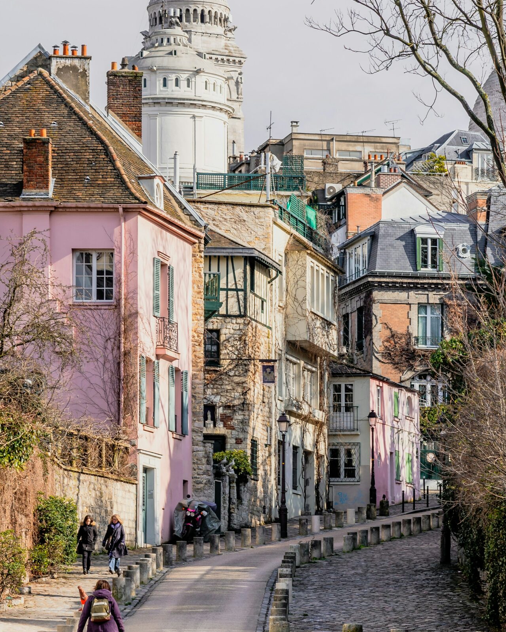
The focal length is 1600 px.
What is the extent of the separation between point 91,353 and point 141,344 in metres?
1.36

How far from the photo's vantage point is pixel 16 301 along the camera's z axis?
119 ft

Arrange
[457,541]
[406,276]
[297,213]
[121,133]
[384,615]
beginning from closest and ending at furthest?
[384,615], [457,541], [121,133], [297,213], [406,276]

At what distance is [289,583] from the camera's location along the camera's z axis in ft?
96.6

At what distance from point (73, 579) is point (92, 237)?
1173 centimetres

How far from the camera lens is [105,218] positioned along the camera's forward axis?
139ft

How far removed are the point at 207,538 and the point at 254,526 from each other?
22.0 ft

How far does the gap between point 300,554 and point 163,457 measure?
7.73 meters

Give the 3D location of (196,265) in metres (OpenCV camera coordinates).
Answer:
(-1.70, -1.52, 47.89)

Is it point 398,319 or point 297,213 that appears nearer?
point 297,213

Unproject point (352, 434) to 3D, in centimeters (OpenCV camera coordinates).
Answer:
(415, 495, 6668)

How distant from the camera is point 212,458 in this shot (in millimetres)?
49160

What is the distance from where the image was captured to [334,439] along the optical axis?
66858 mm

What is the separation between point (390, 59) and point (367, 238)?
5402 cm

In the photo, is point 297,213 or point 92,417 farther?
point 297,213

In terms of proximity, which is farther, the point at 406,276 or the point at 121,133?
the point at 406,276

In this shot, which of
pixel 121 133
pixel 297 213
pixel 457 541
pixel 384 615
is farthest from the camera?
pixel 297 213

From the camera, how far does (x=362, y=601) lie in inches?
1222

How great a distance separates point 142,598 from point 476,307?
10597 mm

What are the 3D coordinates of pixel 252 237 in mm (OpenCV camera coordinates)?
(-28, -2697, 54922)

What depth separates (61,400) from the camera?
136 ft

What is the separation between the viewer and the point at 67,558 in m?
34.6

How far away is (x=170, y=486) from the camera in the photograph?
146ft
